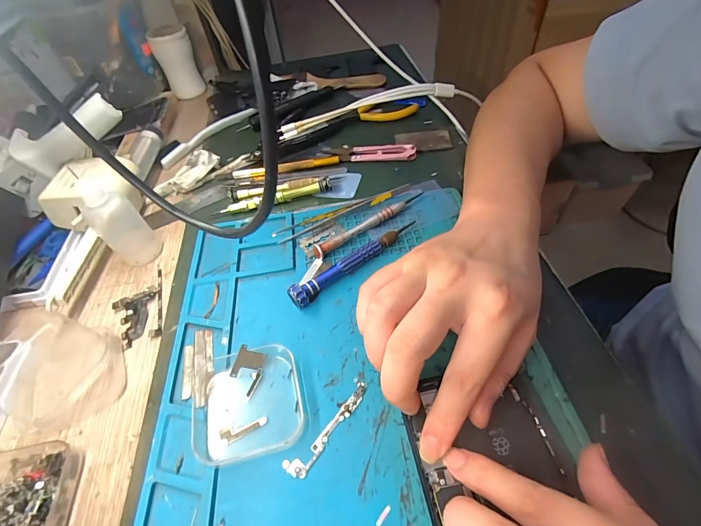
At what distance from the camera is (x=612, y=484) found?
16.2cm

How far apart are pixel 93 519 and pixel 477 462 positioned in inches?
8.41

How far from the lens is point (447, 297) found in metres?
0.178

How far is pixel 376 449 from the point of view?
0.197 meters

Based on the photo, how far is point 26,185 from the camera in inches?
12.84

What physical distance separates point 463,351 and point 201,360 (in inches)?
6.96

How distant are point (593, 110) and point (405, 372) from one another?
0.275 meters

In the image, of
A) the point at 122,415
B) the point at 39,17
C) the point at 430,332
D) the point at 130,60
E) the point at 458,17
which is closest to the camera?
the point at 430,332

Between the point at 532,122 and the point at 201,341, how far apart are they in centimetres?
32.5

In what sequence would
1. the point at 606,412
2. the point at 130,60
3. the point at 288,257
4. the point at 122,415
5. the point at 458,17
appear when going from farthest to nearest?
1. the point at 458,17
2. the point at 130,60
3. the point at 288,257
4. the point at 122,415
5. the point at 606,412

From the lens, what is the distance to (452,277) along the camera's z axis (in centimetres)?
18.6

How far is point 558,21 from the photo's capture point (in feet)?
2.103

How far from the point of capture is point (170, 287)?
0.955 feet

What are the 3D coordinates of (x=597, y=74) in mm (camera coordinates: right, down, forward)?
(202, -153, 282)

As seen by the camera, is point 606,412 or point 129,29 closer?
point 606,412

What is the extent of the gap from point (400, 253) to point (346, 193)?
96 mm

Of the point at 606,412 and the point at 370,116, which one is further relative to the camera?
the point at 370,116

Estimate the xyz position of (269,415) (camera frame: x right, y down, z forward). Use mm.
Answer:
(-50, 94, 213)

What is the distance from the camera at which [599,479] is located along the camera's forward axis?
0.544 ft

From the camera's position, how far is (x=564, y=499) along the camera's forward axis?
144 millimetres

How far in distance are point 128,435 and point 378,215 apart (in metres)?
0.241

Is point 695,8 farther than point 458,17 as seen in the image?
No

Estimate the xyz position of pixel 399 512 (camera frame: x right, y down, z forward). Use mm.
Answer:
(25, 128, 178)
